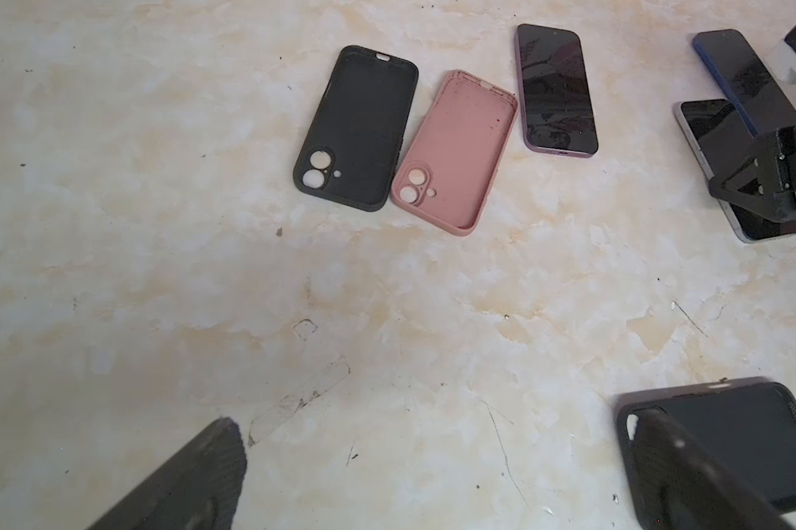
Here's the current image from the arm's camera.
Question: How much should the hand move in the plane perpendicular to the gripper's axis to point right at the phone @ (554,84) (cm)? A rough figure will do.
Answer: That's 12 centimetres right and 1 centimetre up.

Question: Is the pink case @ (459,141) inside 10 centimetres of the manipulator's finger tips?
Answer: No

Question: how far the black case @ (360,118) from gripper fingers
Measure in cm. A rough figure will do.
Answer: The black case @ (360,118) is 29 centimetres away.

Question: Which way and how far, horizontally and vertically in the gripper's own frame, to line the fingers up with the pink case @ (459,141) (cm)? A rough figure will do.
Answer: Move the gripper 3 centimetres right and 3 centimetres down.

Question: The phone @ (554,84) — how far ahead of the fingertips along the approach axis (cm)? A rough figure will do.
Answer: Around 35 centimetres forward.

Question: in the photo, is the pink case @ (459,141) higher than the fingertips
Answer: Yes.

